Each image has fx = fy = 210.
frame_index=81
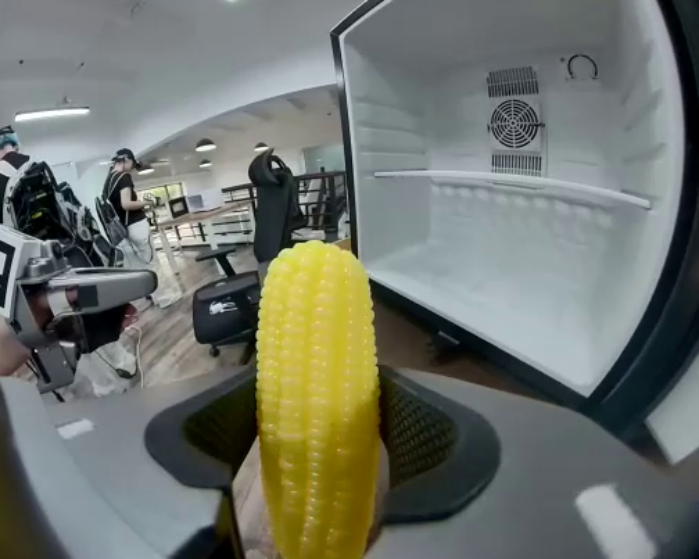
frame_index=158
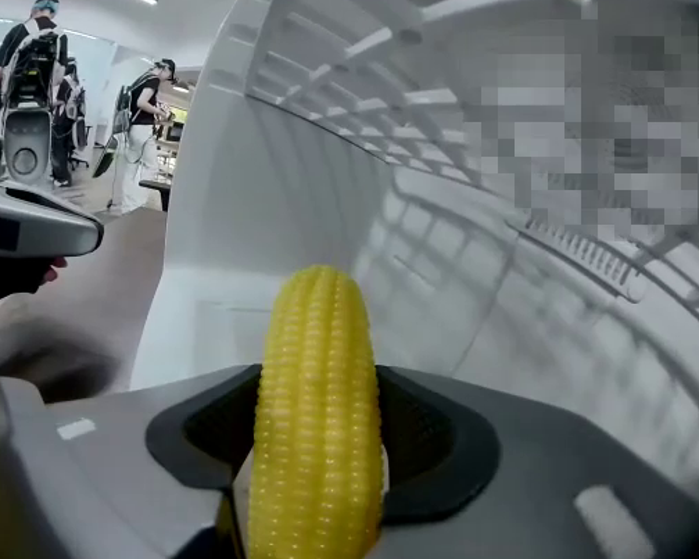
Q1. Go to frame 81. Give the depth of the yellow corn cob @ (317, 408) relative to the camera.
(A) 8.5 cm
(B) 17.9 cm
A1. A

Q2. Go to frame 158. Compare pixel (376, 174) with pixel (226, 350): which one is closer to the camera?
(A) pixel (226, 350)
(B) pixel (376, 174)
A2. A

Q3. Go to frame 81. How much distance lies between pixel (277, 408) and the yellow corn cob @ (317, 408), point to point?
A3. 1.9 cm.

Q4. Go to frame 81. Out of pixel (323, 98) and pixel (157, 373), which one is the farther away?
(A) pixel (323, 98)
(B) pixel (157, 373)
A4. A

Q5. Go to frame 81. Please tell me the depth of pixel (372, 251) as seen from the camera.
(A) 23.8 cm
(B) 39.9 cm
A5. B

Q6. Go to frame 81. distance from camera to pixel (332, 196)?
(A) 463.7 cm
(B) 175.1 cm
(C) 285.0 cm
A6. C

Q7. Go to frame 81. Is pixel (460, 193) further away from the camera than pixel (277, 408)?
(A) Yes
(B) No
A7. A

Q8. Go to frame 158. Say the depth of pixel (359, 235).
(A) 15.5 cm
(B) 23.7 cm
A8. B

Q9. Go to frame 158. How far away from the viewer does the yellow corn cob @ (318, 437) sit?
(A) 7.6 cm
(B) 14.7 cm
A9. A

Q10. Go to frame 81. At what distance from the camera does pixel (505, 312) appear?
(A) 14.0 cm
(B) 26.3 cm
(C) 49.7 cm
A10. B

